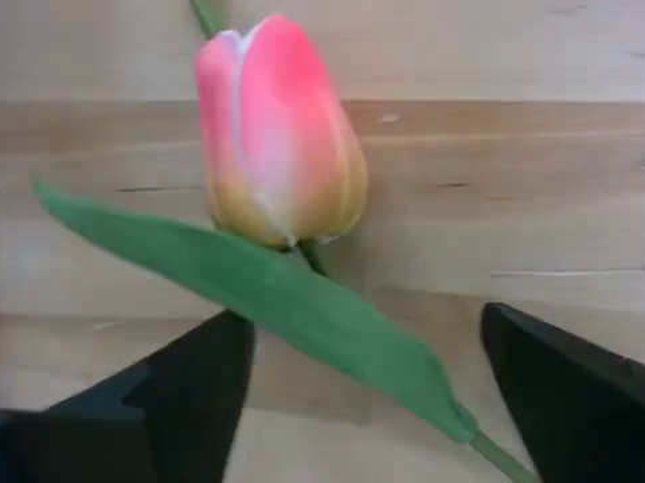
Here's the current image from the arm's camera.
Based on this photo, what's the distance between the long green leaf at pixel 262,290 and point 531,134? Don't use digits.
eight centimetres
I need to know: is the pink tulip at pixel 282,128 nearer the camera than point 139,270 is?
yes
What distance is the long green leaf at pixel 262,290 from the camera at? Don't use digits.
ten centimetres
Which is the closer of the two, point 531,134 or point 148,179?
point 531,134
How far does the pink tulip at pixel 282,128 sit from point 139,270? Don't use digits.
nine centimetres
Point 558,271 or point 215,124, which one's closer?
point 215,124
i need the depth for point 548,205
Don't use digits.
eleven centimetres
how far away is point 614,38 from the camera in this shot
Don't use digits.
ten centimetres
